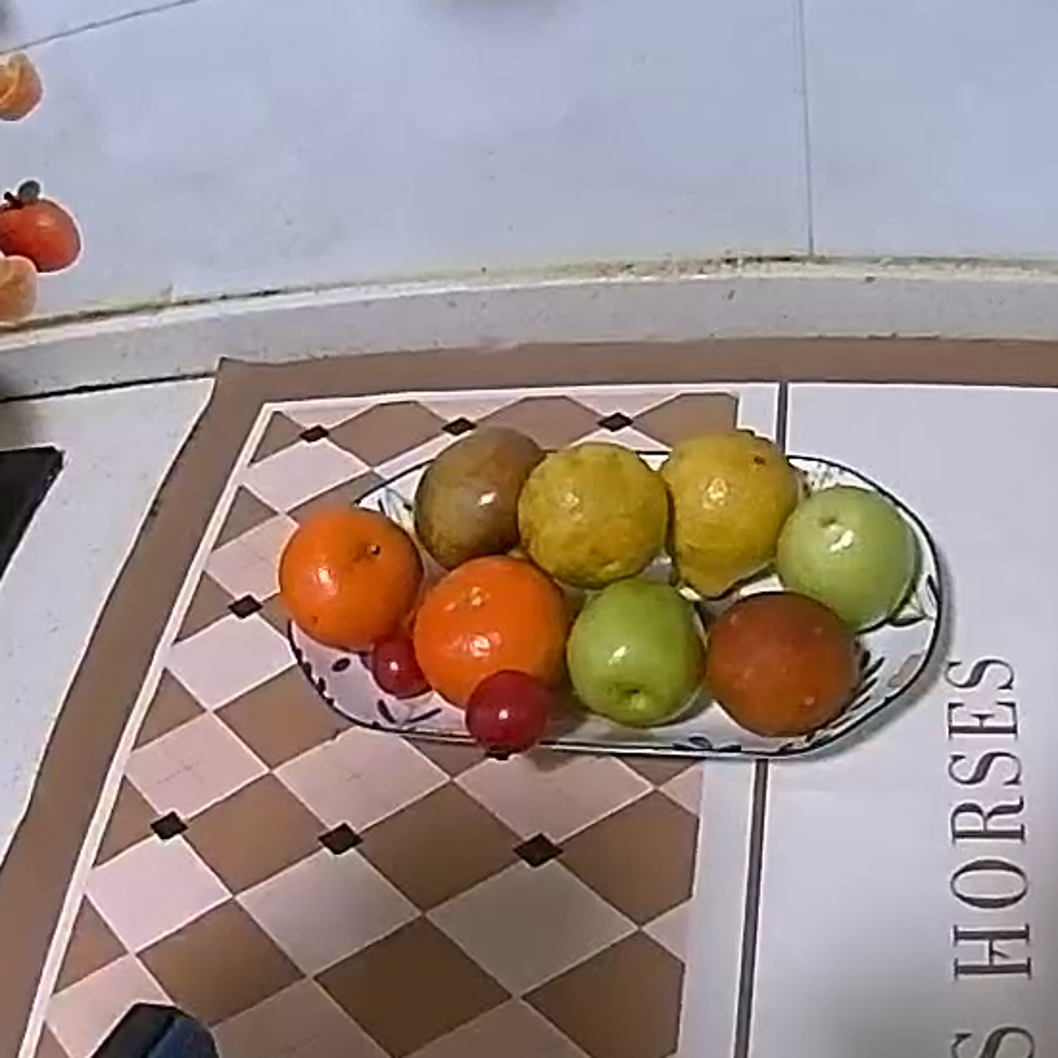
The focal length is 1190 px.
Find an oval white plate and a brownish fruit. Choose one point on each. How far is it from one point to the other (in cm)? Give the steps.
Oval white plate: at (899, 646), depth ≈ 47.2 cm
Brownish fruit: at (782, 663), depth ≈ 43.0 cm
Difference in the image plane ≈ 5.1 cm
Depth difference = 47.2 - 43.0 = 4.2 cm
Straight-line distance = sqrt(difference in the image plane^2 + depth difference^2) = sqrt(5.1^2 + 4.2^2) = 6.6 cm
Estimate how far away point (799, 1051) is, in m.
0.399
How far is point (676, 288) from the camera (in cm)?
59.9
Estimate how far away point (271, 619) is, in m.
0.539
